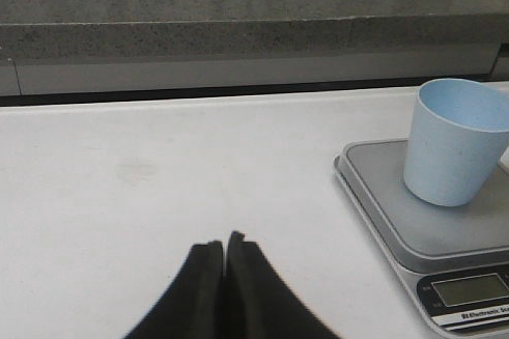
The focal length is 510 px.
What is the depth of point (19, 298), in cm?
36.8
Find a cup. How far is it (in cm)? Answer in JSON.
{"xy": [458, 145], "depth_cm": 36.8}
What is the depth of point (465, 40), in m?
0.620
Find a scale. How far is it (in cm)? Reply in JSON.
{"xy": [473, 263], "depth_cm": 38.2}
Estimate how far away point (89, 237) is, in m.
0.419
